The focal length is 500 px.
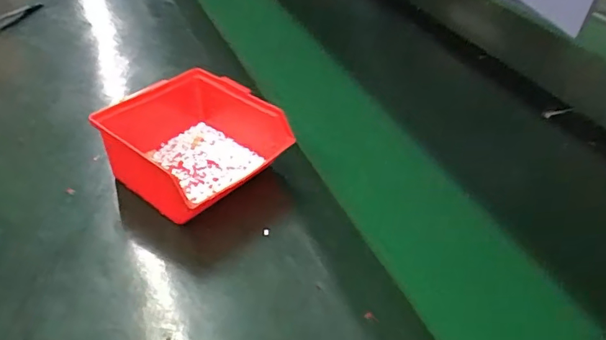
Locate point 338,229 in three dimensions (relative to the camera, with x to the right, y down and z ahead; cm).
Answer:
(2.9, 4.9, 40.8)

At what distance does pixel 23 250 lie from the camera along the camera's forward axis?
0.39m

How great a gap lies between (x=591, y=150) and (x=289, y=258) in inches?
16.30

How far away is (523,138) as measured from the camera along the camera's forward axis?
0.62 meters

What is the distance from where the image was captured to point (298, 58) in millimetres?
769

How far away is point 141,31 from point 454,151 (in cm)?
49.2

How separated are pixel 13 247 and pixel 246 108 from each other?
0.731 feet

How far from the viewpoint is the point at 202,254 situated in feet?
1.29

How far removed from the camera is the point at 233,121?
18.91 inches

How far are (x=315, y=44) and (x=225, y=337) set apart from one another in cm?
51.9

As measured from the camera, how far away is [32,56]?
0.66 meters

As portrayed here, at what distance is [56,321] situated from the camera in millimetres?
338

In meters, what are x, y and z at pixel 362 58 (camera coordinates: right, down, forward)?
(0.132, -0.247, 1.101)

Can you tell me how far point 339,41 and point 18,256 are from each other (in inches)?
34.49

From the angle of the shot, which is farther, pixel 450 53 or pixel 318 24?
pixel 318 24

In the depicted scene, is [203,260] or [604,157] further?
[604,157]

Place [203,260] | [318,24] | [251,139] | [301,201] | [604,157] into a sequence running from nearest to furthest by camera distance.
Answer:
[203,260]
[301,201]
[251,139]
[604,157]
[318,24]

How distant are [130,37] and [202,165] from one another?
386mm

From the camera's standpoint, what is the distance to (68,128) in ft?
1.73

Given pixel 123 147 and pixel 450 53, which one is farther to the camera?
pixel 450 53

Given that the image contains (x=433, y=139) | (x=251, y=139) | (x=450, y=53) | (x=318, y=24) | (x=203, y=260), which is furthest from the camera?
(x=318, y=24)

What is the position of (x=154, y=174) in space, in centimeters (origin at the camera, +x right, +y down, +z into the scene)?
(-11.5, 0.3, 38.5)

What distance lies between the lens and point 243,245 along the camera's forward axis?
400 millimetres
